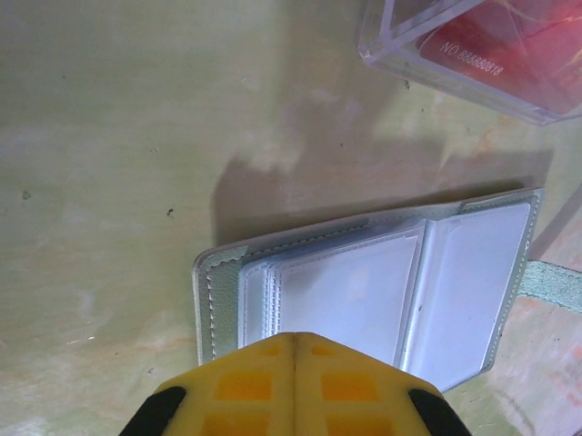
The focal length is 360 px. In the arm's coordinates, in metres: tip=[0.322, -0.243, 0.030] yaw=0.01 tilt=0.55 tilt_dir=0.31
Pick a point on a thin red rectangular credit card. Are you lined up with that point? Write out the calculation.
Thin red rectangular credit card: pixel (516, 45)
Going straight down, the gripper lands at: (282, 315)
Offset right in the image: about 0.067 m
Offset up in the image: about 0.071 m
Image right, in the arm's axes = (cos(yaw), sin(yaw)) = (cos(0.01), sin(0.01)) = (1.000, 0.010)
Image up, in the arm's axes = (-sin(yaw), cos(yaw)) = (-0.010, 1.000)
Move = offset right * image right + offset up * image up = 0.067 * (1.000, 0.010) + 0.071 * (-0.010, 1.000) = (0.066, 0.072) m
Target = tip + move = (0.322, -0.243) + (0.066, 0.072) = (0.388, -0.171) m
Length of the move = sqrt(0.066^2 + 0.072^2) = 0.098 m
Lined up (within 0.02 m)? 0.098 >= 0.02, so no
